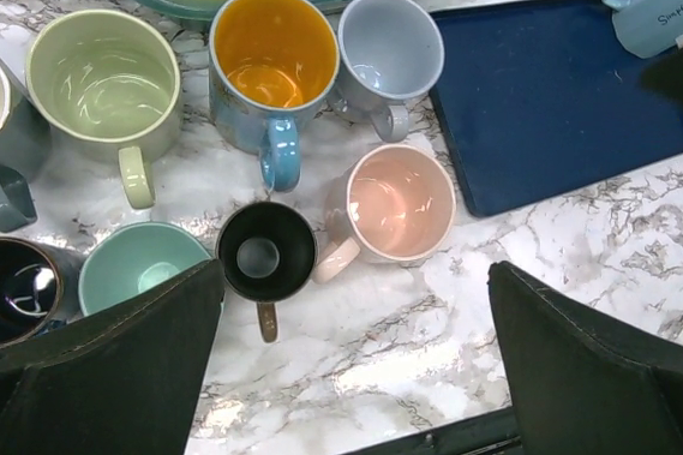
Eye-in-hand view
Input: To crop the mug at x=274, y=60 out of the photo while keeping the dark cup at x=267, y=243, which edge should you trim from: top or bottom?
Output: top
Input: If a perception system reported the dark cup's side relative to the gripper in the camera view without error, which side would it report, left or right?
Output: left
